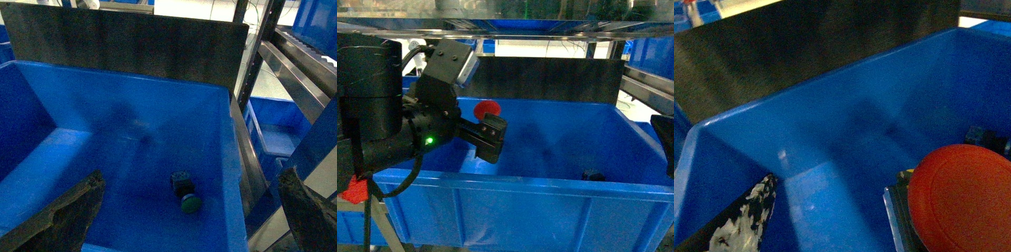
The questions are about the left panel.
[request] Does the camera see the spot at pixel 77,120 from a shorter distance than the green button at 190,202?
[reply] No.
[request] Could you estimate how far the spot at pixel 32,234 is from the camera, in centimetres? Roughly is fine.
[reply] Around 6 centimetres.
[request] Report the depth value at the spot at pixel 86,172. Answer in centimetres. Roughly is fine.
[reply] 43 centimetres from the camera.
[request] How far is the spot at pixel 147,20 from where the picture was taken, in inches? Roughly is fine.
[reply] 15 inches, roughly.
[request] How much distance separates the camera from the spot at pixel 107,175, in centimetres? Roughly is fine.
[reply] 43 centimetres, roughly.
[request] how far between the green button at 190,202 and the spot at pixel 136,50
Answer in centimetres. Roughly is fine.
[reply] Looks like 30 centimetres.
